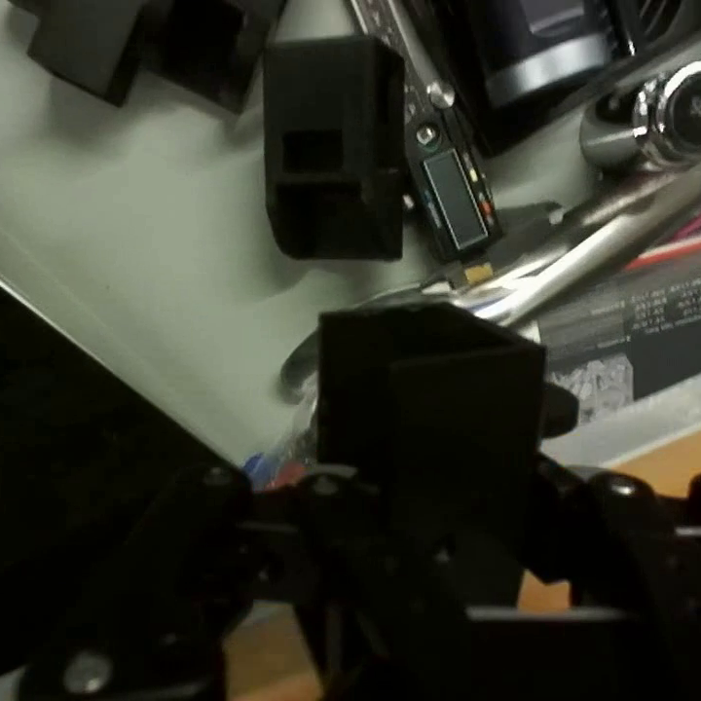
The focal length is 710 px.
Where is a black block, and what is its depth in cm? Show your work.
Pixel: (335, 152)
Endpoints: (333, 39), (337, 258)
Size in pixels = √((337 − 333)² + (258 − 39)²) = 219 px
Real size ≈ 8.3 cm
Distance = focal length × real size ÷ size in pixels = 710 × 8.3 ÷ 219 = 26.9 cm
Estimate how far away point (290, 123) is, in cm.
27.0
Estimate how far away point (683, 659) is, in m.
0.077
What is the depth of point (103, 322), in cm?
31.8
